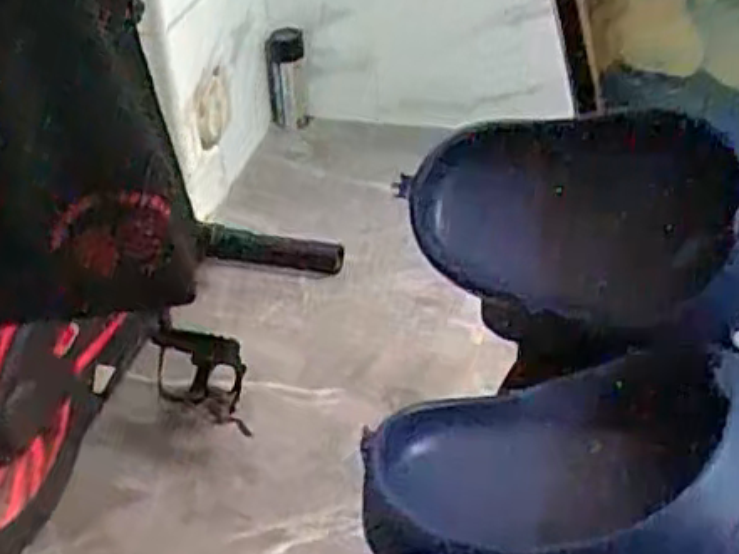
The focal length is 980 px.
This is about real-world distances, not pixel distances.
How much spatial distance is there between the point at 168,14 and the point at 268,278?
0.46 m

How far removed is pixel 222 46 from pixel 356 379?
74.1 cm

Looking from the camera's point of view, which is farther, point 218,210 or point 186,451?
point 218,210

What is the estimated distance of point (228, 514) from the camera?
3.908 ft

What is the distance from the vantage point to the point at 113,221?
29.36 inches

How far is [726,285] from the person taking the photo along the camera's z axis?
439 mm

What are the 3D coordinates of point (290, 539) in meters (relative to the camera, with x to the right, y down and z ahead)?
(-0.094, 0.310, 1.169)

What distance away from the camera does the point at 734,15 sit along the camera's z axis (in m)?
0.56

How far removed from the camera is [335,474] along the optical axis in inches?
48.10

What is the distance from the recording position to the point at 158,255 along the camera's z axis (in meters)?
0.76

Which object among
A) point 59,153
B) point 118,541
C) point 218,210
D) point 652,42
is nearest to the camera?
point 652,42

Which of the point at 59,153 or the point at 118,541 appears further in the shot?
the point at 118,541

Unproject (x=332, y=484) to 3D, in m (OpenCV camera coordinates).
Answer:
(-0.047, 0.254, 1.216)

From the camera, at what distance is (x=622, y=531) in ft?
1.25

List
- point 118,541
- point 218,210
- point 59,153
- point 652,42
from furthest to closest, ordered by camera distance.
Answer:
point 218,210, point 118,541, point 59,153, point 652,42

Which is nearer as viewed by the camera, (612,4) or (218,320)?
(612,4)

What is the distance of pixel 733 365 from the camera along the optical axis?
1.394 ft

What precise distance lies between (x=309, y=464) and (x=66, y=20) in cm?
75.7

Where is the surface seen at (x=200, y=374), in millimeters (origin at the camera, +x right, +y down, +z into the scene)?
(-228, 131, 1310)

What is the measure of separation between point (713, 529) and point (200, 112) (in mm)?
1321

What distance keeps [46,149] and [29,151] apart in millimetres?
12

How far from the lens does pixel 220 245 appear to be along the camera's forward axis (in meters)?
1.60
